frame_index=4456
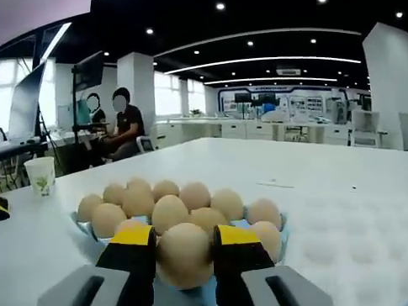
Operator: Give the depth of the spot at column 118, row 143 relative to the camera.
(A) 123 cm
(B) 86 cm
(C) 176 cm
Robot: C
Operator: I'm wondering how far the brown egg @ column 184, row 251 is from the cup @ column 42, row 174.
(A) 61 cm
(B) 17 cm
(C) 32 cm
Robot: C
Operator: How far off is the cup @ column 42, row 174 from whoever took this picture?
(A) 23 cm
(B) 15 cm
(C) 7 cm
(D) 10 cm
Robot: A
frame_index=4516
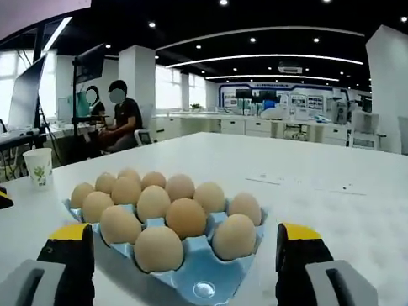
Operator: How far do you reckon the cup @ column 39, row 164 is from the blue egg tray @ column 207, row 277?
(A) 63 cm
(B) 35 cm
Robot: B
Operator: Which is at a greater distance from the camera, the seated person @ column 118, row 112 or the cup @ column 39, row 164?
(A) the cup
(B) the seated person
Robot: B
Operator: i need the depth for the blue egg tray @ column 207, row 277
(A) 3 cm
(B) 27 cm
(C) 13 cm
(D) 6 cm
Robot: C
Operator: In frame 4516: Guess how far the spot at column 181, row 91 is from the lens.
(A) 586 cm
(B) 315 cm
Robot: A
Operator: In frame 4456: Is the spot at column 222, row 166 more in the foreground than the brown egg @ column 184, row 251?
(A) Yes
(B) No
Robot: B
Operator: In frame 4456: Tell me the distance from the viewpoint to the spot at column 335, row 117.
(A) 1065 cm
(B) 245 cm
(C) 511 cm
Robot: B
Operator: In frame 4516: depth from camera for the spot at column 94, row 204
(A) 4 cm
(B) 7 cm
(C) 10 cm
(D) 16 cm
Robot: D
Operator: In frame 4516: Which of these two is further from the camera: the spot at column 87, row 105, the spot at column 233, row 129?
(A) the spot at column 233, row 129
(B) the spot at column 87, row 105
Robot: A
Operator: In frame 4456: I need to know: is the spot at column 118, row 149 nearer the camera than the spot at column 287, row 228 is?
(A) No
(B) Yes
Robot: A
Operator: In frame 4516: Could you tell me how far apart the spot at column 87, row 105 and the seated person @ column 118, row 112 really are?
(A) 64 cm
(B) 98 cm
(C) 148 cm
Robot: A
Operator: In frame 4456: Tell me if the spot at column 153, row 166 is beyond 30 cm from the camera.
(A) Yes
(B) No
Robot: A
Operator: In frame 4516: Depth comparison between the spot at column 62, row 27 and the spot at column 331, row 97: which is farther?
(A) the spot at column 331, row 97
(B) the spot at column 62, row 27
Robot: A
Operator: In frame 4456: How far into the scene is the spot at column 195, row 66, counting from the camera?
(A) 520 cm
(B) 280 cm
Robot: A
